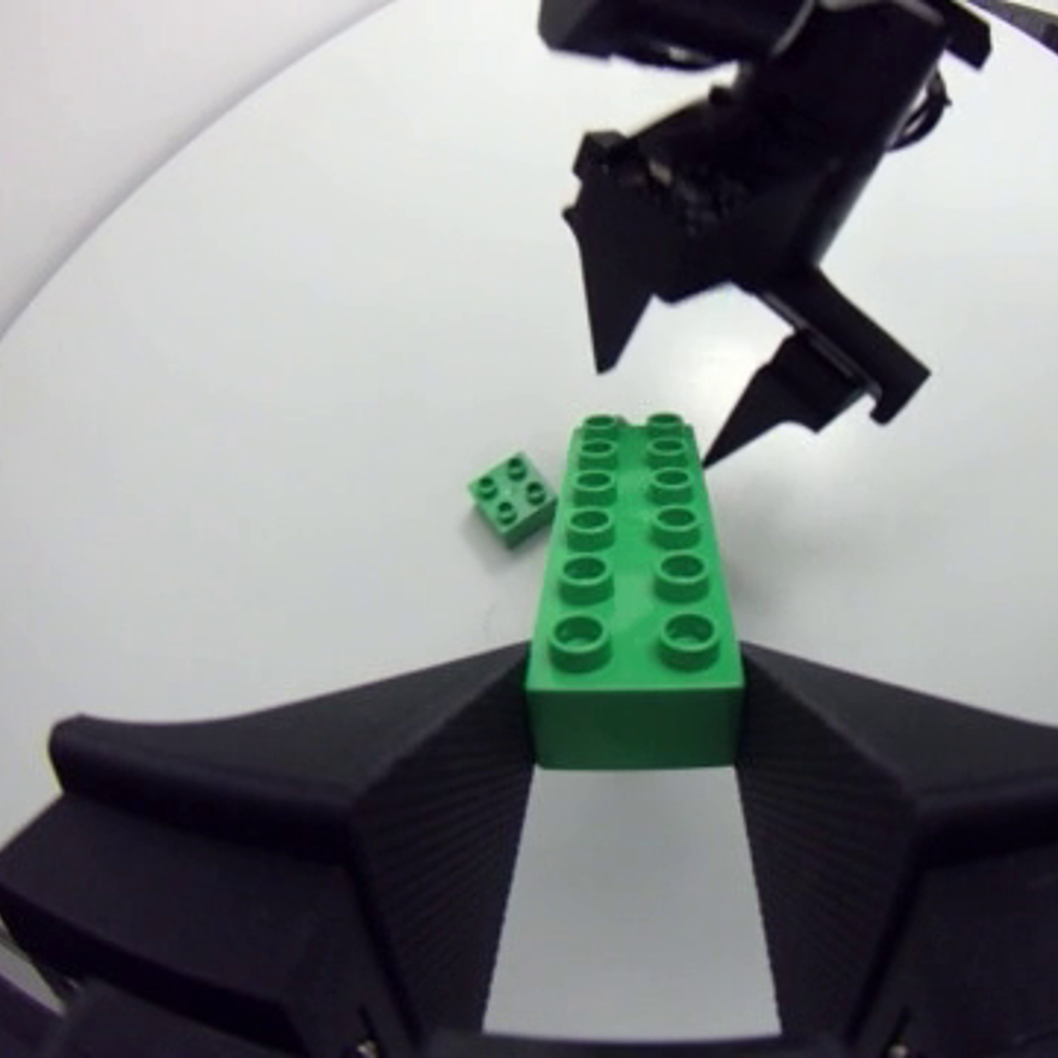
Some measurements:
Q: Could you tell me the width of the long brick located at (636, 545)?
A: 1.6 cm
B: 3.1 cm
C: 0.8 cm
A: B
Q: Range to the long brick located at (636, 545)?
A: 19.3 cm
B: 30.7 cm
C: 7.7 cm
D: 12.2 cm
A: D
